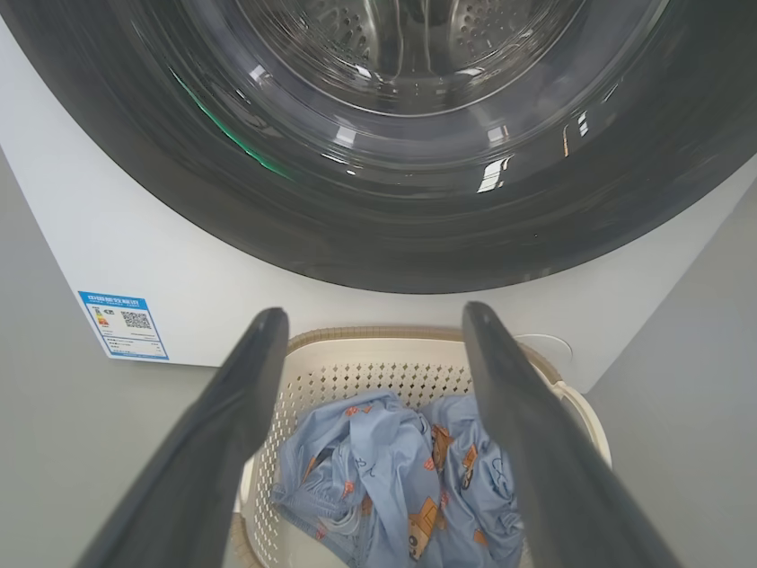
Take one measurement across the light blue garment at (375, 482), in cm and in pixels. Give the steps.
Physical span ≈ 13.6 cm
Opposite edges: (299, 424), (421, 518)
Apparent span = √((421 − 299)² + (518 − 424)²) = 154 px
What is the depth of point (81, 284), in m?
0.416
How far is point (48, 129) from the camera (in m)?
0.307
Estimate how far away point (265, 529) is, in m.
0.350
